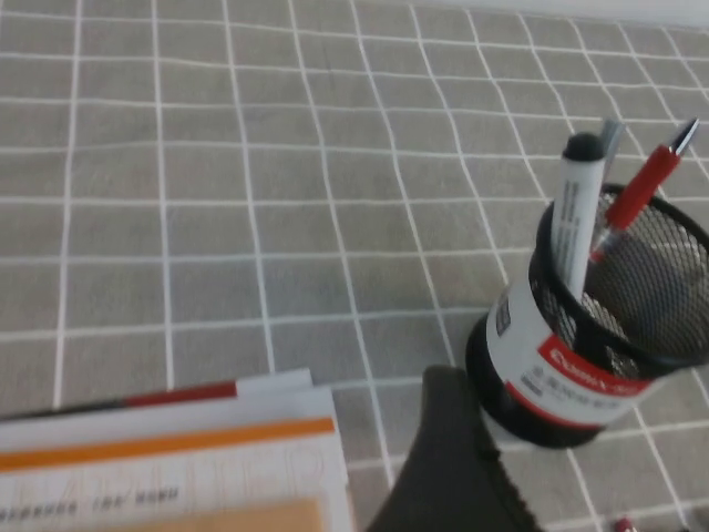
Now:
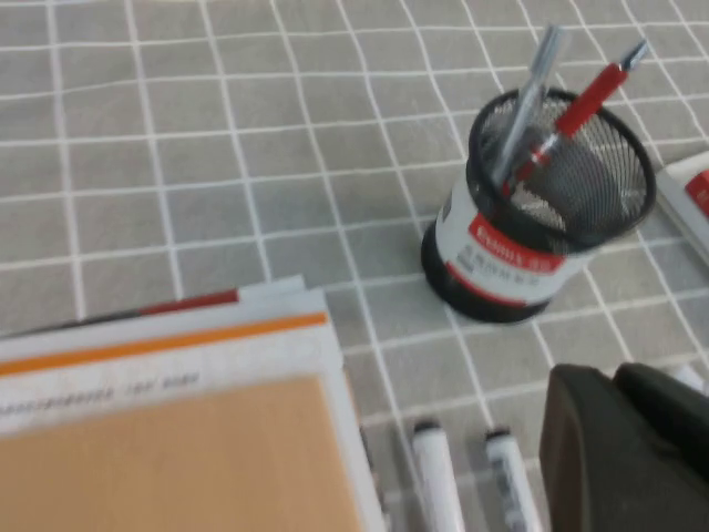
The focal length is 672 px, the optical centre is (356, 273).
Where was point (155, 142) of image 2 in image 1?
[166, 208]
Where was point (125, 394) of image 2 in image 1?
[91, 509]
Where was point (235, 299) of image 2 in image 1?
[232, 394]
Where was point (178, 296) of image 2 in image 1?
[169, 385]
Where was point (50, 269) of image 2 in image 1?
[32, 344]
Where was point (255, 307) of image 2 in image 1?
[253, 405]
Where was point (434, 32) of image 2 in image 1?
[467, 115]
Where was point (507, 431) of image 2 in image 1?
out of view
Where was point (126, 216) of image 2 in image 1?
[124, 289]
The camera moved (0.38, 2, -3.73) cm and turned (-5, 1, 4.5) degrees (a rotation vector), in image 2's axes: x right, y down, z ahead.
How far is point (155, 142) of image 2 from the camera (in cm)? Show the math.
Same point in image 1: (166, 208)
Lens distortion: small
Without the rotation = (166, 208) rotated by (5, -1, -4.5) degrees = (144, 164)
Disparity in y = 164 - 142 = 22 px
Pixels from centre = 164 - 273 = -109 px
Depth = (focal length · move down - pixels from centre · move ahead) / disparity = (672 · 2 - (-109) · (-3.73)) / 22 = (1344 - 406.57) / 22 = 937.43 / 22 = 42.6 cm
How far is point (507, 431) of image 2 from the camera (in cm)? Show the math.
Same point in image 1: out of view, so can't triangulate
Depth ≈ 35.4 cm
